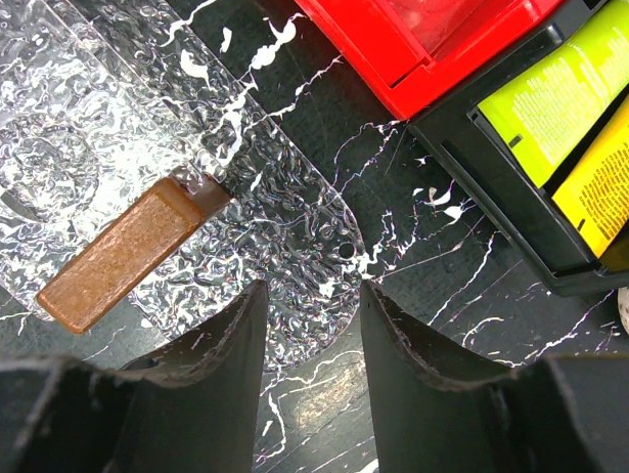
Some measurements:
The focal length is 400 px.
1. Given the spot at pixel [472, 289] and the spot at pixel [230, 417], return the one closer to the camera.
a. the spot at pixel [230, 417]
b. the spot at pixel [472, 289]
a
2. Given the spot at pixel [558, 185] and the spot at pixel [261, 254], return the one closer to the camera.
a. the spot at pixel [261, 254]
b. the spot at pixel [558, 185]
b
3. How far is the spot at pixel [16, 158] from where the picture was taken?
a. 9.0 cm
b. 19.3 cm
b
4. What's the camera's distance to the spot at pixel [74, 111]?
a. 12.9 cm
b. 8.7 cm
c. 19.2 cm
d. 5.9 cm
c
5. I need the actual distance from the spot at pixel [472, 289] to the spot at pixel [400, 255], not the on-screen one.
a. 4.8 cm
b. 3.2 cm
a
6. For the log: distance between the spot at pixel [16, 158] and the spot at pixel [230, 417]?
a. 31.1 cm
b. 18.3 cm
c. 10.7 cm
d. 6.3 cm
b
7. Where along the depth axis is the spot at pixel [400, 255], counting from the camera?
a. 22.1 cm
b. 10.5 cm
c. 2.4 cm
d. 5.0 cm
a
